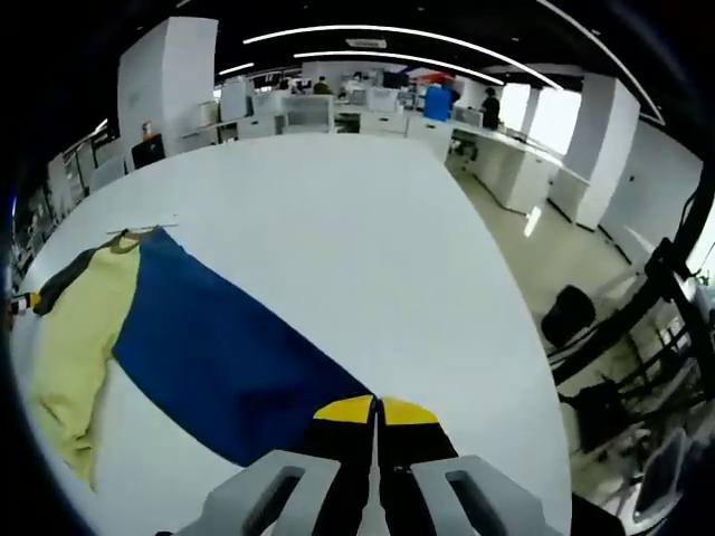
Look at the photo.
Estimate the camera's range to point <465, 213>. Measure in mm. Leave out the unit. 324
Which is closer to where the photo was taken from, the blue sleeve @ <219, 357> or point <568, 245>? blue sleeve @ <219, 357>
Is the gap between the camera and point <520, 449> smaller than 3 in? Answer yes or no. no
